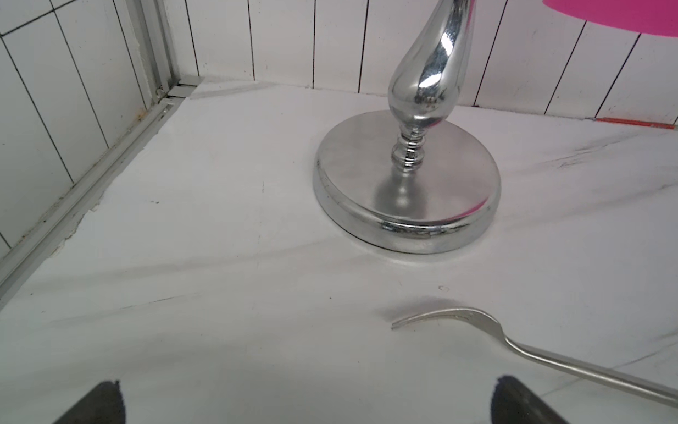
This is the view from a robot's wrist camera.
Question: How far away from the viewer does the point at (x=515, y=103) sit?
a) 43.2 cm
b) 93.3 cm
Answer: a)

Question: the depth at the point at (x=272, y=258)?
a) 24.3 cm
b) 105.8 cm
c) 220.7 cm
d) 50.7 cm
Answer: a)

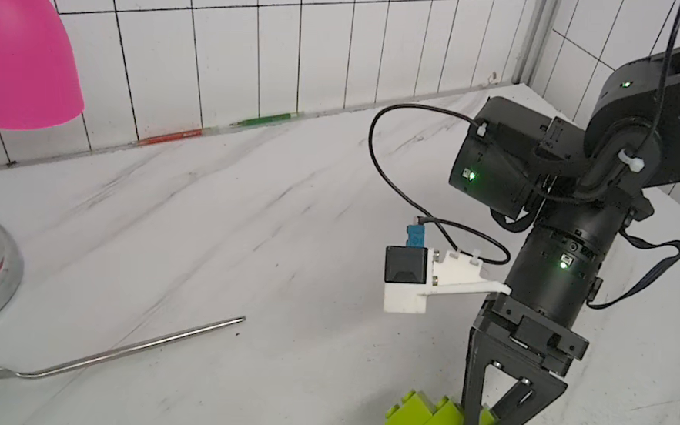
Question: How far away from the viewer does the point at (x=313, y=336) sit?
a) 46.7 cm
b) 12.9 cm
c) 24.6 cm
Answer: a)

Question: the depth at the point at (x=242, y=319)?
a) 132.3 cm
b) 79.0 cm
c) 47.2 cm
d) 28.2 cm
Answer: c)

